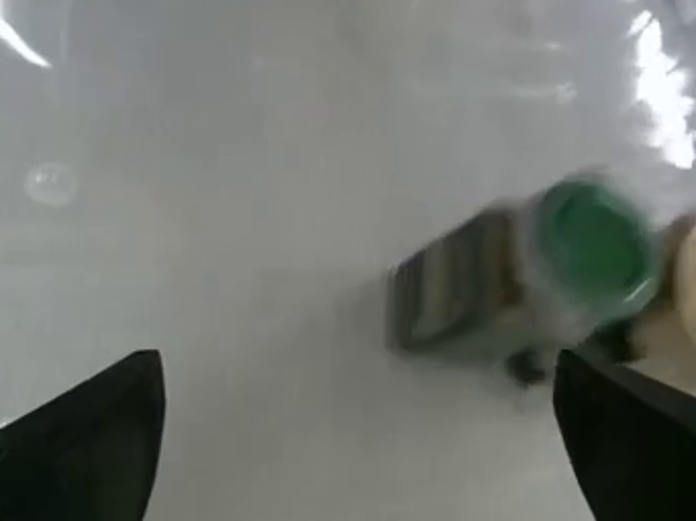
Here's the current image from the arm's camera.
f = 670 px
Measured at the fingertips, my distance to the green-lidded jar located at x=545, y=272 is 10.4 centimeters.
